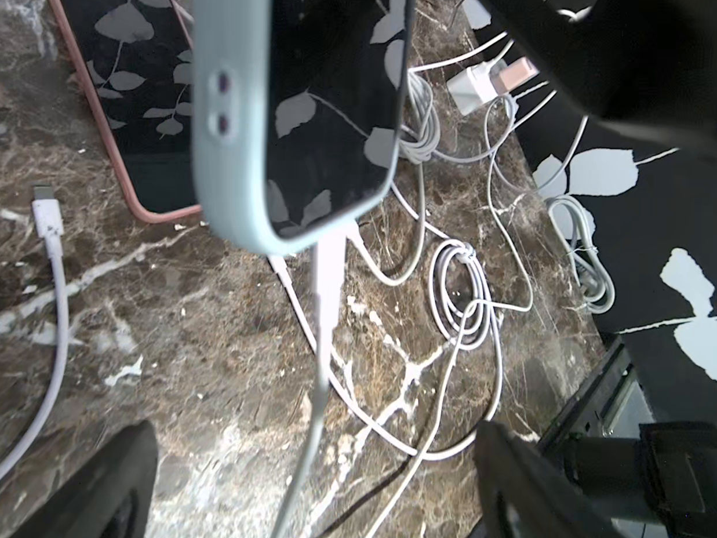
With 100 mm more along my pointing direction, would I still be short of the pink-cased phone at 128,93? Yes
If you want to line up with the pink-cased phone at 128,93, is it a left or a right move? Hmm, left.
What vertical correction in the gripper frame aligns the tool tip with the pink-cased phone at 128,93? Move the gripper 47 mm up.
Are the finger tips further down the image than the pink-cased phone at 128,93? Yes.
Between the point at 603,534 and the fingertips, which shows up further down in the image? The point at 603,534 is further down in the image.
